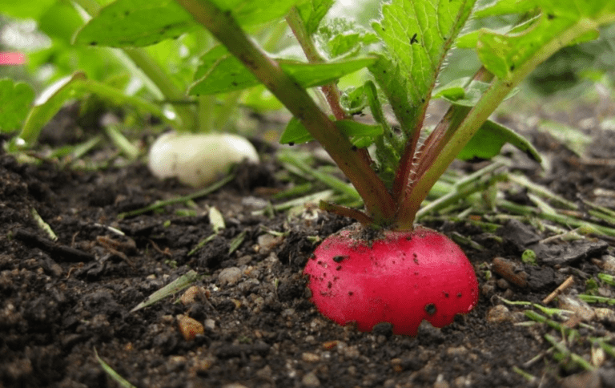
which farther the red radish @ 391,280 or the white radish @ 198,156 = The white radish
